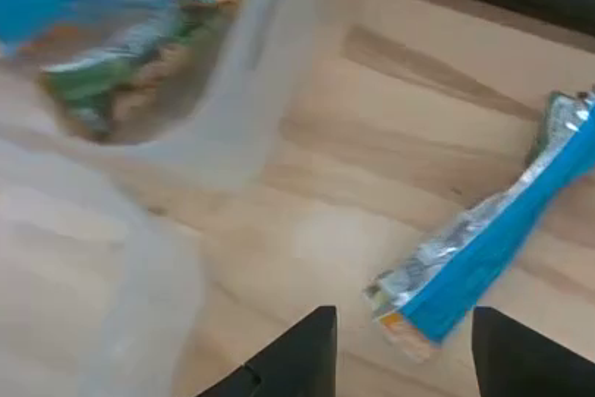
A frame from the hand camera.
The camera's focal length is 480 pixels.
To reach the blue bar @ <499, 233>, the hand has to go right.
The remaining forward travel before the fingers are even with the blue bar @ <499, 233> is 9 cm.
